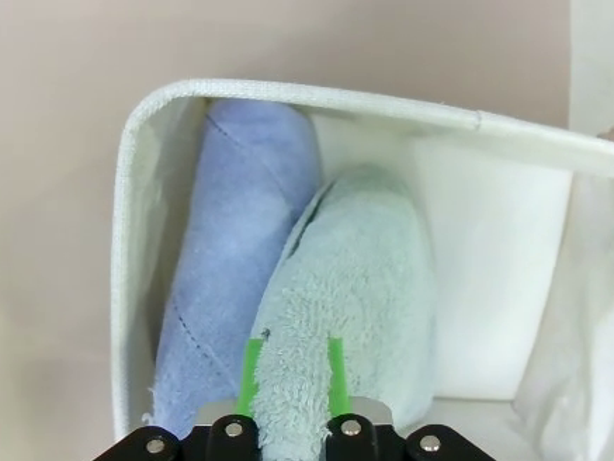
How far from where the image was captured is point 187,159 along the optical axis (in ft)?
0.957

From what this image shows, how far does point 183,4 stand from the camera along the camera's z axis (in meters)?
0.305

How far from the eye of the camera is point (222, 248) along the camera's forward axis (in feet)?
0.805

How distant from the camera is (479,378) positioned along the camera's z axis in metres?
0.366

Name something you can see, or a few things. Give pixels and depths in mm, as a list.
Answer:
- pale teal-grey folded terry towel [351,308]: 158 mm

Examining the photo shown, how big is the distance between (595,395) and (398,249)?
0.191 metres

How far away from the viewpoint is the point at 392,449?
0.101 meters

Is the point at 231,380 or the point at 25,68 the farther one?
the point at 25,68

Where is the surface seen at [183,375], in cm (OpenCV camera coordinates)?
(-5.4, 6.4, 21.5)

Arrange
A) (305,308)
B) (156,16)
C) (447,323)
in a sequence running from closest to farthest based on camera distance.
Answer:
(305,308) → (156,16) → (447,323)

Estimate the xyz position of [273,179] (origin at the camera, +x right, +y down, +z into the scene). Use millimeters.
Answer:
(-18, -27, 266)

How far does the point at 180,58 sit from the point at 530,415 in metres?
0.354

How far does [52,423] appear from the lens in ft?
1.252

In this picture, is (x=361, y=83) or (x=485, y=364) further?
(x=485, y=364)

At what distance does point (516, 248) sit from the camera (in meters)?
0.341

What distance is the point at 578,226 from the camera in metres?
0.314

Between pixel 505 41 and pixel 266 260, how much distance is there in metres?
0.219

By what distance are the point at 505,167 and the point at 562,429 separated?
18.2 cm
